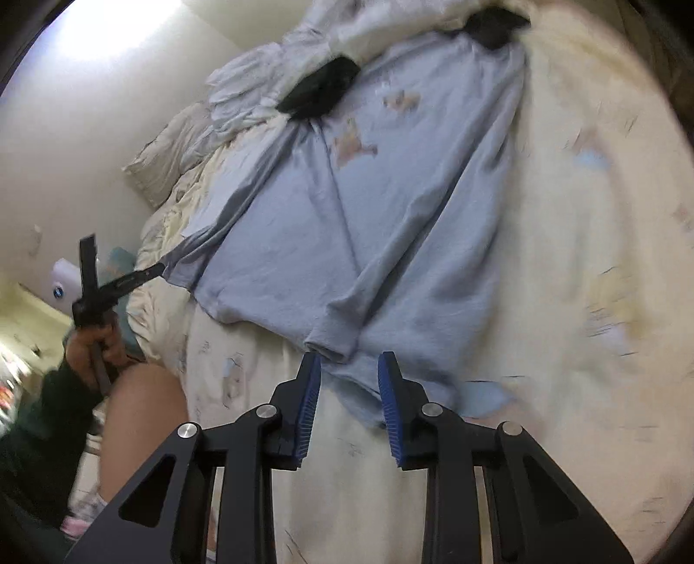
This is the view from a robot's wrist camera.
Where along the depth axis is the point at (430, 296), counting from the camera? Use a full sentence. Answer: The range from the camera to the point at (430, 296) is 16.8 cm.
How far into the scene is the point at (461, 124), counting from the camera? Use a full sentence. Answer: The camera's distance to the point at (461, 124) comes out to 20.3 cm.
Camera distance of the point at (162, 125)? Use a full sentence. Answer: In this image, the depth of the point at (162, 125) is roughly 108.6 cm.
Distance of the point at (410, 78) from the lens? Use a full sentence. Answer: Relative to the camera, the point at (410, 78) sits at a depth of 29.3 cm.
